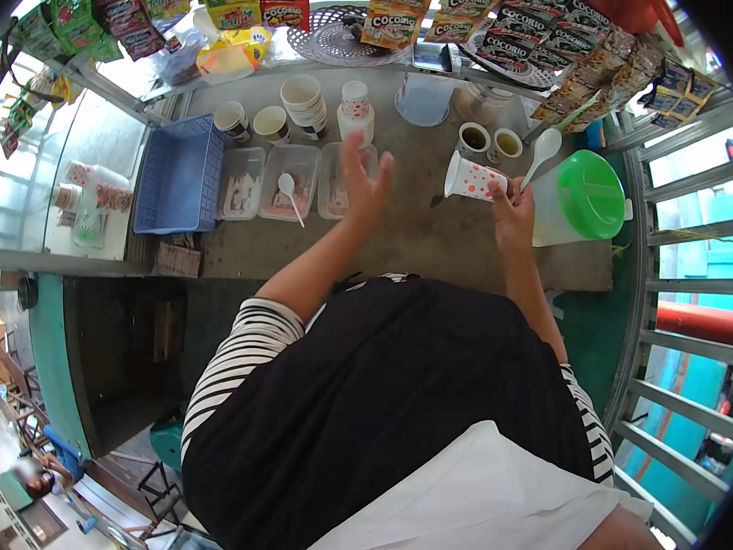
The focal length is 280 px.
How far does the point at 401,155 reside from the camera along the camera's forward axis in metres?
0.603

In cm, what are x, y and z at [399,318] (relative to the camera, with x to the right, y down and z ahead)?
(2.8, 3.7, 24.0)

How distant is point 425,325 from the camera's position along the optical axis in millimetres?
237

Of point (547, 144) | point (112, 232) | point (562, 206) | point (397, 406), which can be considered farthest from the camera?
point (112, 232)

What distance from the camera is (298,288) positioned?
41.2 cm

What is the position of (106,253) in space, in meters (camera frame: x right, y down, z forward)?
(-0.660, -0.063, 0.487)

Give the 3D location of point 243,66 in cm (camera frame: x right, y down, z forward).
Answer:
(-20.9, -37.5, 36.3)

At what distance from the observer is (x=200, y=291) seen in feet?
4.751

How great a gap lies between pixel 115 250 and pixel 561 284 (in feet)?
3.826

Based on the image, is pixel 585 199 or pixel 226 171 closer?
pixel 585 199

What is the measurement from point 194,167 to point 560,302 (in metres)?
1.326

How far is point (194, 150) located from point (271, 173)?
267mm

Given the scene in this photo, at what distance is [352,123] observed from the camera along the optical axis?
49.5 cm

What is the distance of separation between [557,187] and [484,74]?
267 millimetres

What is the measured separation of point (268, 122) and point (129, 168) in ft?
1.295

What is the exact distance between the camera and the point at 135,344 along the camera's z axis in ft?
3.754

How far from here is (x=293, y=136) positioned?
59.1 centimetres

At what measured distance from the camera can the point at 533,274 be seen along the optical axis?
365mm

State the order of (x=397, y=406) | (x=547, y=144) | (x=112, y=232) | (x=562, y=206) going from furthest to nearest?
(x=112, y=232) > (x=562, y=206) > (x=547, y=144) > (x=397, y=406)

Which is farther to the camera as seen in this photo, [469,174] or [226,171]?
[226,171]

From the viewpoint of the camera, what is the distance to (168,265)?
0.560 m

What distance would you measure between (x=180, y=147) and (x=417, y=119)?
2.023 feet
